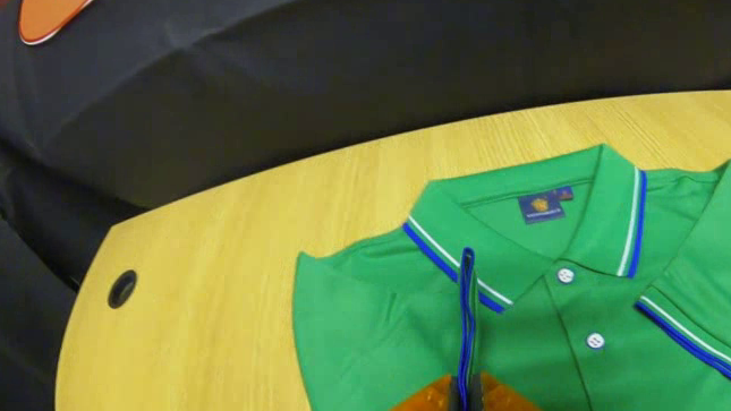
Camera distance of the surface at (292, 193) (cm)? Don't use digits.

Thirty-four centimetres.

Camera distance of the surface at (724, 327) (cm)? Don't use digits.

Ten centimetres.

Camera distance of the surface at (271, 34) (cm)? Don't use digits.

Thirty centimetres.

